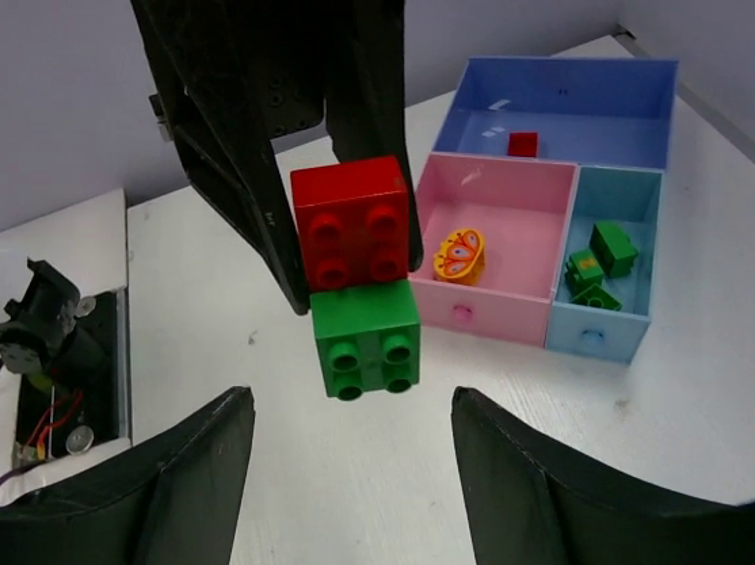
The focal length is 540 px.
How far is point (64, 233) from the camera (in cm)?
72.1
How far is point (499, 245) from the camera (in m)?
0.557
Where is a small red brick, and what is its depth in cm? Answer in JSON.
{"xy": [522, 144], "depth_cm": 60.1}
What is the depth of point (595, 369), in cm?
46.8
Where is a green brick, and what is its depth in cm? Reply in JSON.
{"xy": [365, 343], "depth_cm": 15.8}
